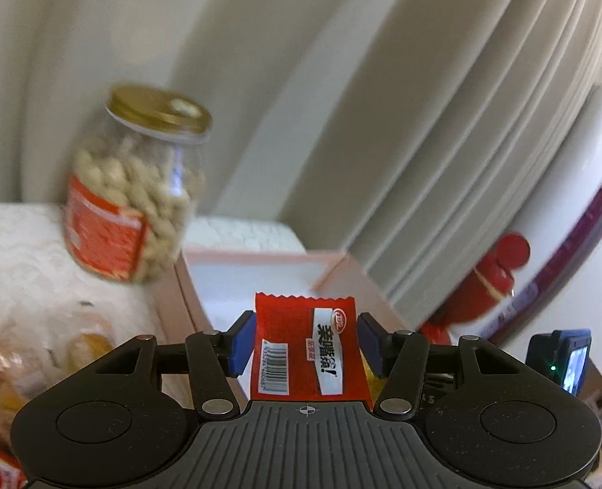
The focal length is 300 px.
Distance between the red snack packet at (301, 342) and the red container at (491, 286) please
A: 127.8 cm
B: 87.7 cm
A
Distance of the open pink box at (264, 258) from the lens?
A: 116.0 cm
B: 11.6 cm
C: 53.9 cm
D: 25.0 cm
D
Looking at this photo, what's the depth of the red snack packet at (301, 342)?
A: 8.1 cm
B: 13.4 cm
B
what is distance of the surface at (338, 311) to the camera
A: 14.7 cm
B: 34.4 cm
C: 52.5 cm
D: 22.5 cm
A
